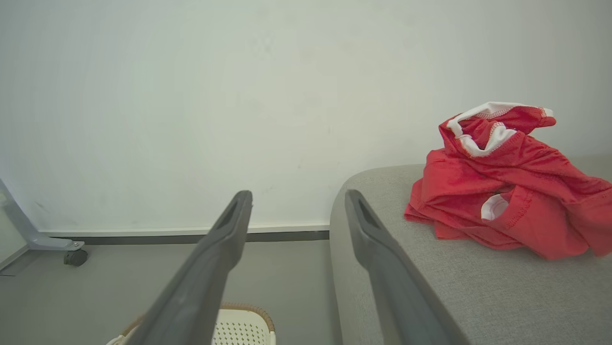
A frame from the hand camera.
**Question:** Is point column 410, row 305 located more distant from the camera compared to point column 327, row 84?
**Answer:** No.

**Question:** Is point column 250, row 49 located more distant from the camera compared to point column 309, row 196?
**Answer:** No.

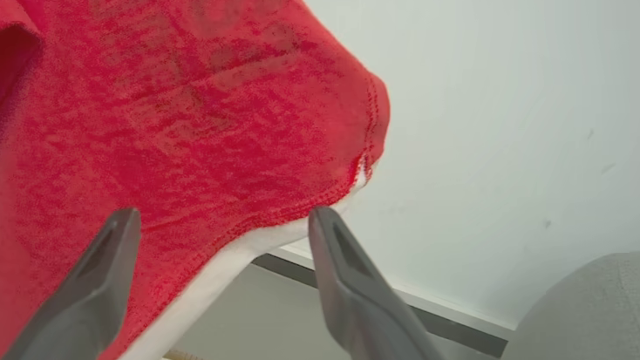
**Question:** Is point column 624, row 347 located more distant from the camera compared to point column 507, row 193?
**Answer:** No.

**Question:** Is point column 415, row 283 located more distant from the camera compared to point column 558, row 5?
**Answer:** Yes.

